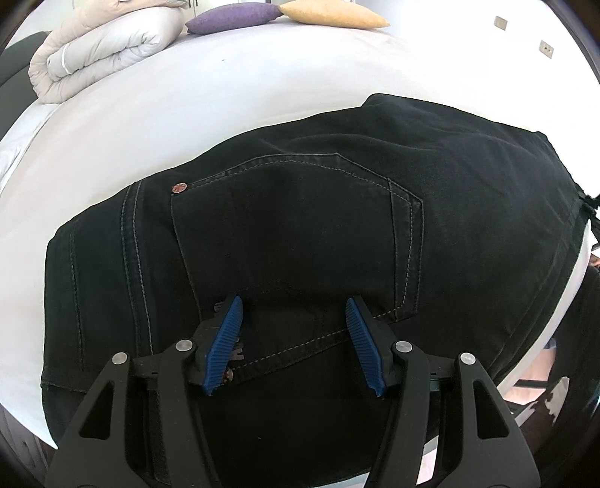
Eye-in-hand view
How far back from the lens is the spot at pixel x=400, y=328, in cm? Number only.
11.7
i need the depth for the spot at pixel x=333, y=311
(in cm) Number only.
12.1
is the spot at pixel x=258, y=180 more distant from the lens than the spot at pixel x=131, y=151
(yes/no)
No
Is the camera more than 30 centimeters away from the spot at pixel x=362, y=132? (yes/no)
No
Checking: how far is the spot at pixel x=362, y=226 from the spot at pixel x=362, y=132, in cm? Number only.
8.4
